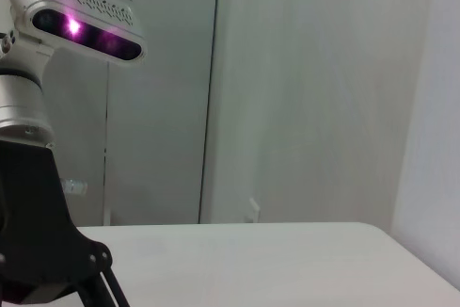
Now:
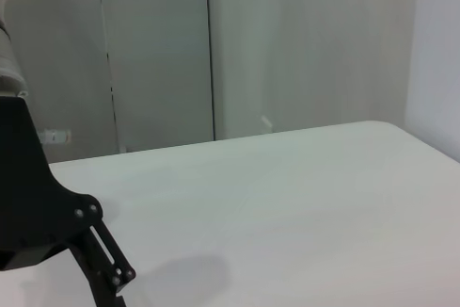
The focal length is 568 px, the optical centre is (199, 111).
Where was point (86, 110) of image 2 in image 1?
[77, 169]
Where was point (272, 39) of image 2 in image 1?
[269, 125]
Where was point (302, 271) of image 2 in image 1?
out of view
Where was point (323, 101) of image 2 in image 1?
[312, 193]
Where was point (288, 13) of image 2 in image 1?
[288, 103]
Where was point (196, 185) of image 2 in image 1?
[183, 262]
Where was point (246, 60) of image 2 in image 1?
[242, 142]
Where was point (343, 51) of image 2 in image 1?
[337, 147]
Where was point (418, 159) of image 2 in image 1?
[400, 265]
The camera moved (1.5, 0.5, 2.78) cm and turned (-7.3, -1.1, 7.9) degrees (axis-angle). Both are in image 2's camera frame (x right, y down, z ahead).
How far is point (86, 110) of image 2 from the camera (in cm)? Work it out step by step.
Same point in image 1: (77, 169)
Lens distortion: small
Corrected for the turn = (77, 169) rotated by (7.3, 1.1, -7.9) degrees = (93, 112)
Shift in x = 93 - 86 = 7 px, too small to triangulate
Estimated depth ~ 169.2 cm
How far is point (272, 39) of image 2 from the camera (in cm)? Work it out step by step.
Same point in image 1: (269, 125)
Lens distortion: small
Corrected for the turn = (269, 125) rotated by (7.3, 1.1, -7.9) degrees = (277, 42)
Shift in x = 277 - 272 = 5 px, too small to triangulate
Estimated depth ~ 134.5 cm
